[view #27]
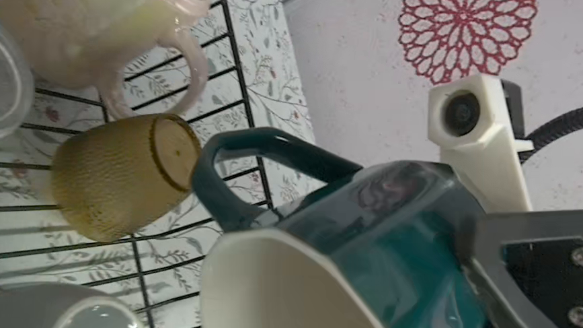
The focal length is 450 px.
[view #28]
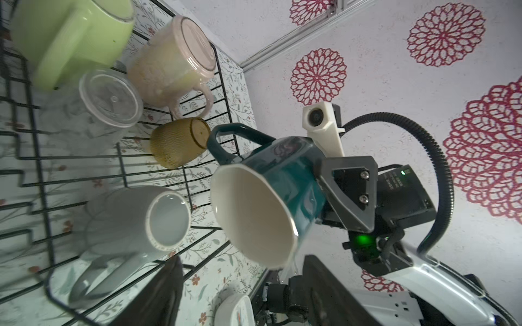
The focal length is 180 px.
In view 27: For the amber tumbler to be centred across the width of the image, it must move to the right.
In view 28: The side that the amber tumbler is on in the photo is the left.
